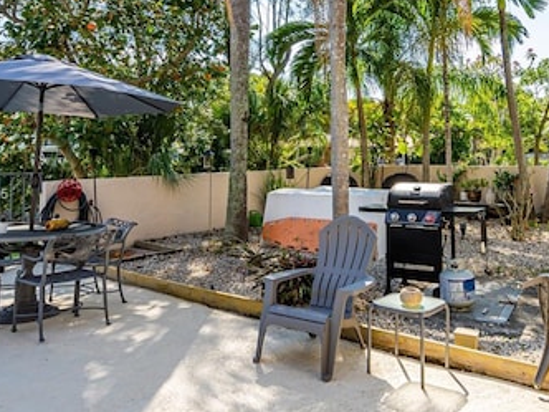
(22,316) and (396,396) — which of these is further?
(22,316)

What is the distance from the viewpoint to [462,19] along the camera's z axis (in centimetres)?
542

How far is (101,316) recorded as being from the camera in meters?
5.07

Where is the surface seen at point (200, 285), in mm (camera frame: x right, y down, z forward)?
(-830, 917, 5913)

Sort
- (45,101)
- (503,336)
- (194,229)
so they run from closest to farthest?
(503,336) → (45,101) → (194,229)

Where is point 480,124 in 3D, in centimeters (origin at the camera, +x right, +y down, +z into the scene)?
(674, -265, 1555)

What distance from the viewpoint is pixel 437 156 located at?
1625 cm

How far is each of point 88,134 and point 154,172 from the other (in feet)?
4.33

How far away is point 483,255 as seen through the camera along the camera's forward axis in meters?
6.95

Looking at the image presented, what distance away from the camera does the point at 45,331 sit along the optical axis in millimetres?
4642

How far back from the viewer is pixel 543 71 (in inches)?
587

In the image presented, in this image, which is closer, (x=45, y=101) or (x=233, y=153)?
(x=45, y=101)

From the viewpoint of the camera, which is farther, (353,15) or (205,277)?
(353,15)

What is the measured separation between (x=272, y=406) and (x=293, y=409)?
0.14 m

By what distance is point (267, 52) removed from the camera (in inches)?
500

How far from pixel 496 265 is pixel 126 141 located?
6630 mm

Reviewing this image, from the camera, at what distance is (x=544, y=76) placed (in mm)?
14948

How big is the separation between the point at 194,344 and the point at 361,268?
1505mm

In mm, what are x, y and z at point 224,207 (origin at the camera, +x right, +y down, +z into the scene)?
(-965, 25, 10045)

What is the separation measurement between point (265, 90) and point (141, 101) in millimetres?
7135

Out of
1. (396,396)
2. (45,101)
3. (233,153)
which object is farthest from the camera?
(233,153)

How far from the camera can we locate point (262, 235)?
27.9 feet

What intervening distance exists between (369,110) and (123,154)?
8.41 metres
